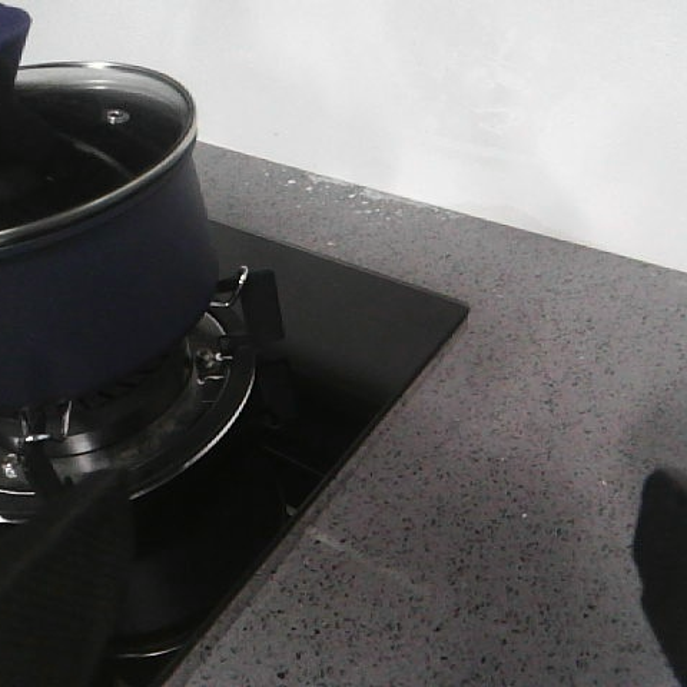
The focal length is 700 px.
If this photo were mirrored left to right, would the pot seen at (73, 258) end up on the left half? no
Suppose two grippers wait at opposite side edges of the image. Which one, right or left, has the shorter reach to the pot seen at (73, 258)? left
